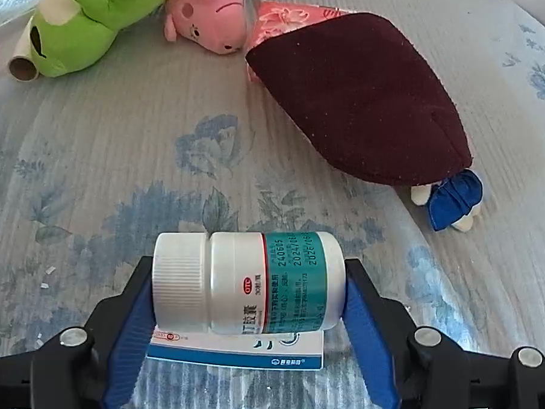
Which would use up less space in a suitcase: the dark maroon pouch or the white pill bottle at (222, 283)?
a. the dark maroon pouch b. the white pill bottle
b
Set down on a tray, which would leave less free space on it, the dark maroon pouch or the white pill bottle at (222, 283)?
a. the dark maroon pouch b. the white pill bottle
a
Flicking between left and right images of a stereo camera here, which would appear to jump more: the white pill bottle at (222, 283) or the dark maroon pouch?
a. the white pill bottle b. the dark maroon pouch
a
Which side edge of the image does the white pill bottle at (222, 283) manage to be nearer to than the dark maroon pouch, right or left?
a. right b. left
b
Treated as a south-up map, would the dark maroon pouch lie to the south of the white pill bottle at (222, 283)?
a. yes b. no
a
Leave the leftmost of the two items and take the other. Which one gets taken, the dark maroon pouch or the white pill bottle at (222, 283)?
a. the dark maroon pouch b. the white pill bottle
a
